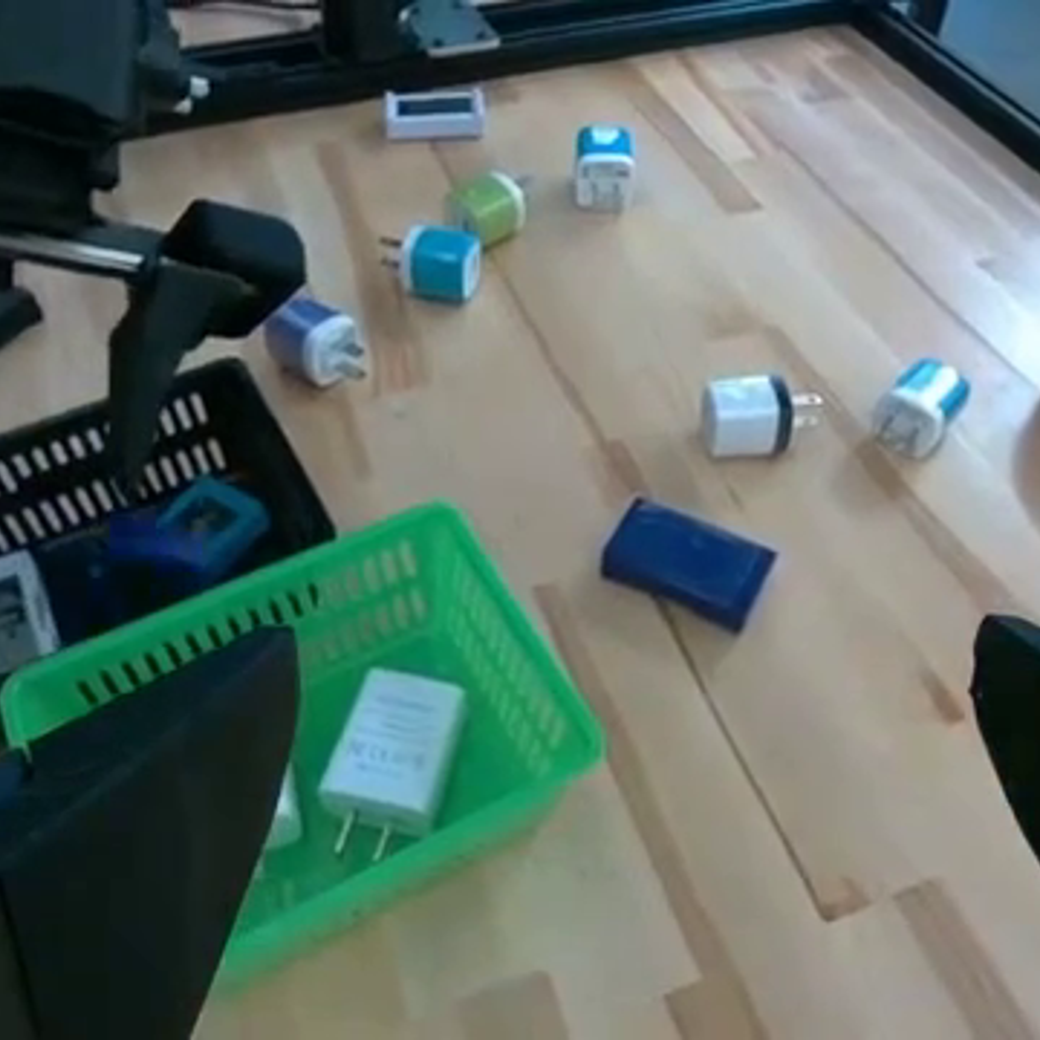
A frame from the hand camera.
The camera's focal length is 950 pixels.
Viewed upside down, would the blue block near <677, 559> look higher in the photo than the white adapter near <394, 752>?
no

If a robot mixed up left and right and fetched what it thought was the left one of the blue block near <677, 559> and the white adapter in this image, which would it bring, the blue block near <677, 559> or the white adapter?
the blue block

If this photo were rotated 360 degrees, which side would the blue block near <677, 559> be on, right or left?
right

